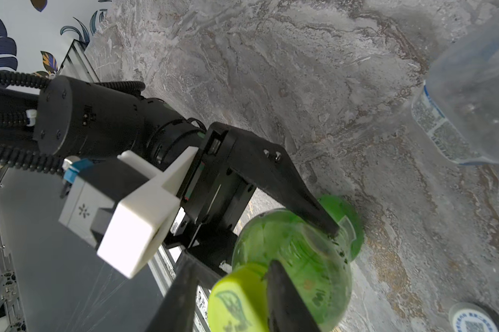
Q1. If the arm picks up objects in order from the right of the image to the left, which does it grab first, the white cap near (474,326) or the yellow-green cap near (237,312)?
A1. The white cap.

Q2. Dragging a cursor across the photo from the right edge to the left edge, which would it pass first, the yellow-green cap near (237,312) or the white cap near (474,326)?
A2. The white cap.

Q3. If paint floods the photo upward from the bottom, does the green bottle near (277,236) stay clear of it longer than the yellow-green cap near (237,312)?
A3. Yes.

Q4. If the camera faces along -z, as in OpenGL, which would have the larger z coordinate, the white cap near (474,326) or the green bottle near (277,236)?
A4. The green bottle.

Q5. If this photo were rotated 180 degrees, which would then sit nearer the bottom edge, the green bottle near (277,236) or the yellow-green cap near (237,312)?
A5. The green bottle.

